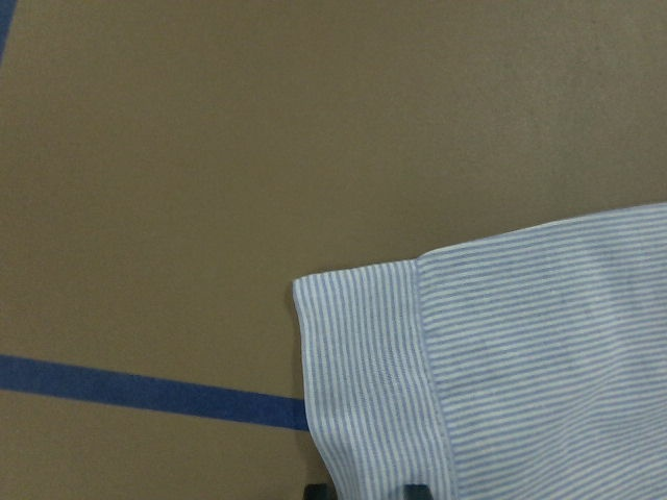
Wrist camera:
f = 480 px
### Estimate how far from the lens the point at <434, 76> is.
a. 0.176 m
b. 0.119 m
a.

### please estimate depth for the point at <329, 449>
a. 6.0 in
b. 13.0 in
a.

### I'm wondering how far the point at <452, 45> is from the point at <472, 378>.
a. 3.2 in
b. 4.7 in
b.

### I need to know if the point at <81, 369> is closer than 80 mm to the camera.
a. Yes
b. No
b.

